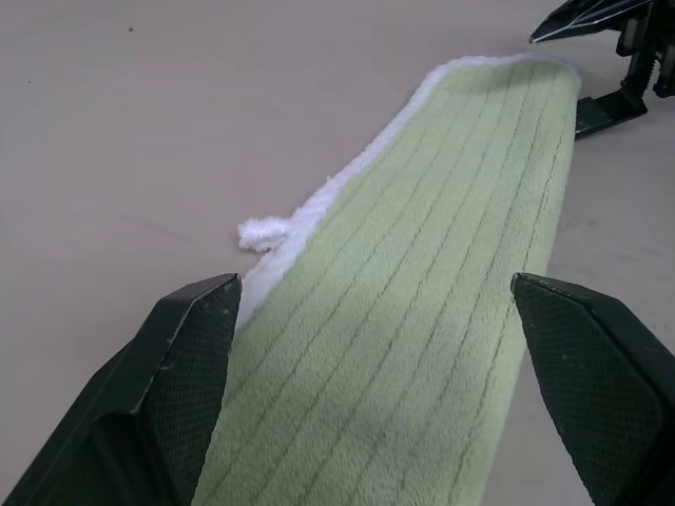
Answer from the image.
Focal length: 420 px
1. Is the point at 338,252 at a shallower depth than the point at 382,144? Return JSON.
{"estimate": true}
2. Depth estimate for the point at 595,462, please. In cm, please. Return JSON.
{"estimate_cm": 6.9}
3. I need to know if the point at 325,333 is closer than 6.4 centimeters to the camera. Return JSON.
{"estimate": false}
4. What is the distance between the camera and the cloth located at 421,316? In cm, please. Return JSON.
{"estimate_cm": 16.2}
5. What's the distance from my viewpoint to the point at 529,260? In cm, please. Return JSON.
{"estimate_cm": 19.0}
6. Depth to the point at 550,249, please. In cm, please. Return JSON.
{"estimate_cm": 19.6}
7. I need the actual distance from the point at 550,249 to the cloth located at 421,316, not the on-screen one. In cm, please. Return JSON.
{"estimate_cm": 8.1}
